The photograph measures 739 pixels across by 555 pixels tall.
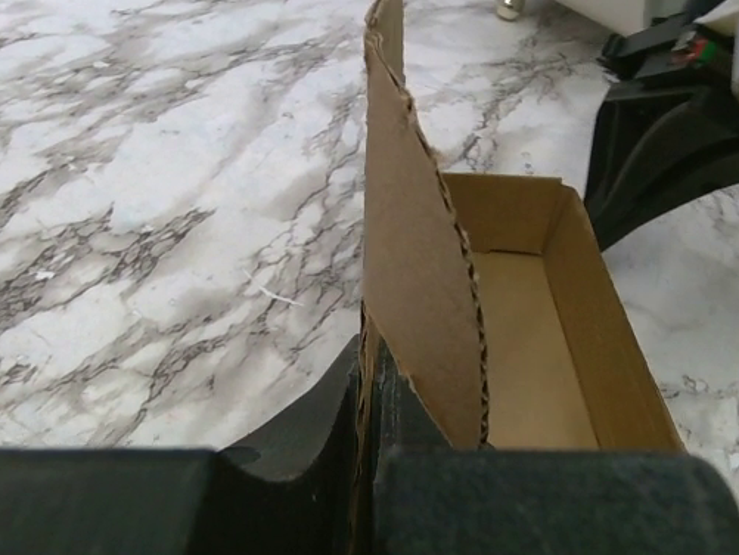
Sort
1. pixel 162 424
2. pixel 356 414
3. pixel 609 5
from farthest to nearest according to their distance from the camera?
pixel 609 5 → pixel 162 424 → pixel 356 414

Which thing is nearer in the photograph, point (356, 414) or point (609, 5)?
point (356, 414)

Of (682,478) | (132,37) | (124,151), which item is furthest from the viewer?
(132,37)

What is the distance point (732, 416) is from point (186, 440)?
252mm

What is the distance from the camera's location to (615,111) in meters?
0.271

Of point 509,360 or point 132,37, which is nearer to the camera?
point 509,360

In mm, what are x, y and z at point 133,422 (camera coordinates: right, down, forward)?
(-102, 63, 255)

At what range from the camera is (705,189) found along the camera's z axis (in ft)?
0.786

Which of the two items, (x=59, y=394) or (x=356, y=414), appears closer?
(x=356, y=414)

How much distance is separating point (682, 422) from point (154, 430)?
0.788 ft

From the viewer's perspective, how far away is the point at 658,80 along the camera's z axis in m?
0.221

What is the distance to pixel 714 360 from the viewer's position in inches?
11.25

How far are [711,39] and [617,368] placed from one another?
12.8 cm

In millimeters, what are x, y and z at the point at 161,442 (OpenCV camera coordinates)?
(-88, 70, 250)

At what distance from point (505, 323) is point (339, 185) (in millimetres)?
137

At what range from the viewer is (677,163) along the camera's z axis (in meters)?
0.235

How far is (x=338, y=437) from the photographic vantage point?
84mm

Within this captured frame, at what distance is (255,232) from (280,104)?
0.420 feet

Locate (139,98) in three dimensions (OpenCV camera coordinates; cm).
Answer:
(-16.0, -12.5, 41.1)

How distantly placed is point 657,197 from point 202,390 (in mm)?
225

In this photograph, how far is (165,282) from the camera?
0.306 metres

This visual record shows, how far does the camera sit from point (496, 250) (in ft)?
1.054

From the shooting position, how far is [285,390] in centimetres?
26.8
